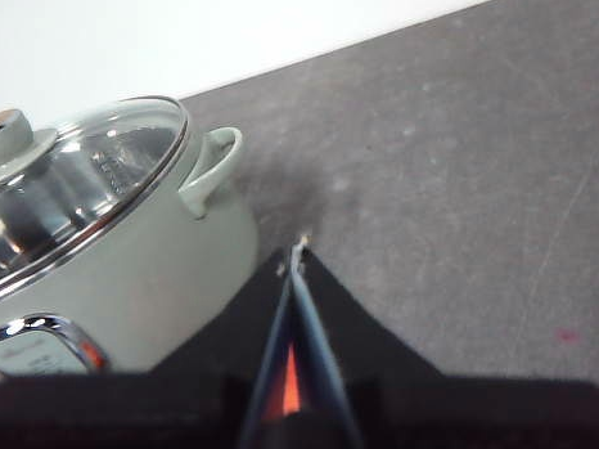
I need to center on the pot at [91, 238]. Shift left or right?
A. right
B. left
B.
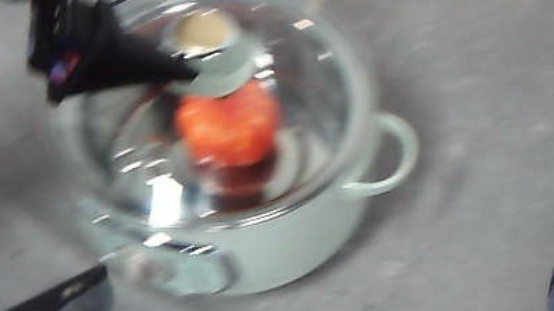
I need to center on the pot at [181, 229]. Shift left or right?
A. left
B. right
A.
